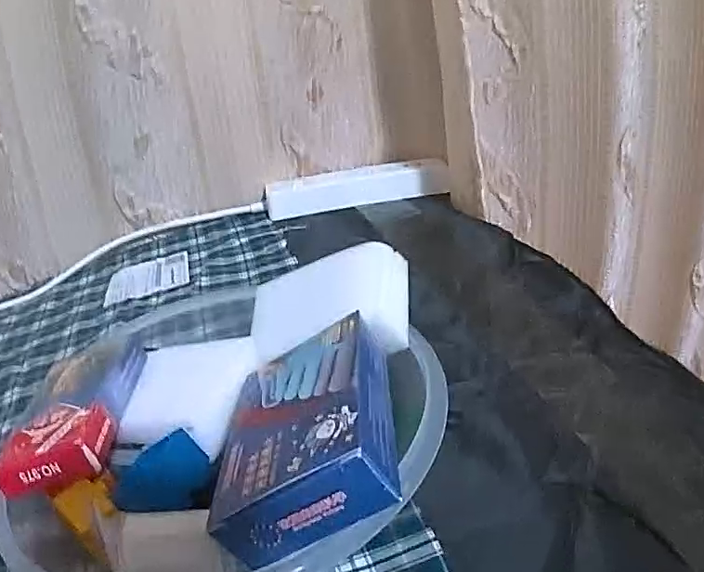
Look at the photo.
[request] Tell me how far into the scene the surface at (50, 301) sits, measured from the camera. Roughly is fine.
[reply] 500 mm
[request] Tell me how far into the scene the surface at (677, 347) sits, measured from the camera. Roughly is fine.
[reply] 726 mm
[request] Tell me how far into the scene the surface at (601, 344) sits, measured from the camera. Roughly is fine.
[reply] 313 mm
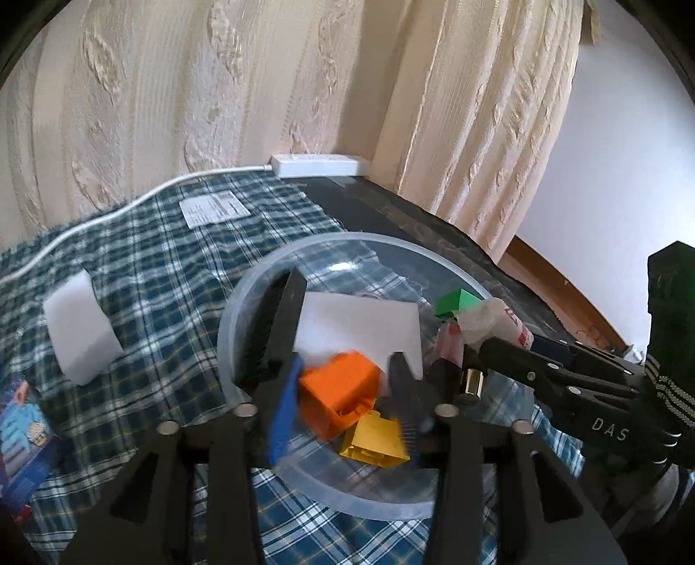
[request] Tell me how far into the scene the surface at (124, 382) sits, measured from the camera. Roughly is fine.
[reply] 126 mm
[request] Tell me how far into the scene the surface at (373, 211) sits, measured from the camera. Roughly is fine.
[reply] 367 mm
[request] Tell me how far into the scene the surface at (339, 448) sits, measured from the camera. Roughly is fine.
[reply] 136 mm
